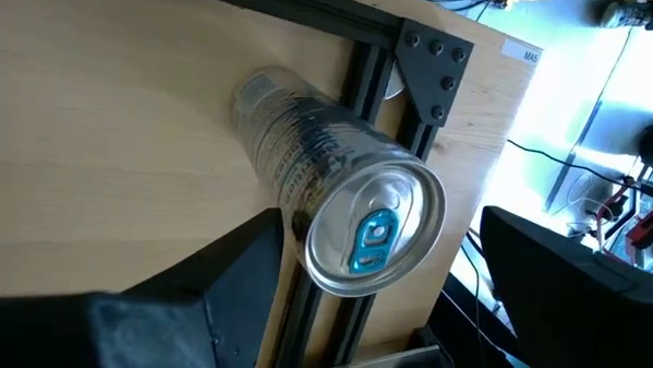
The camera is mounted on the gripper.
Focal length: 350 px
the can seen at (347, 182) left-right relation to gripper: left
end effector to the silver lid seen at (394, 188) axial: 12 millimetres
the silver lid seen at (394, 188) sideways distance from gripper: 5 millimetres right
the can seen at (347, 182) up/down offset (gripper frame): 15 millimetres up
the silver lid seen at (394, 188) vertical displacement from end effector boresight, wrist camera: 9 millimetres up
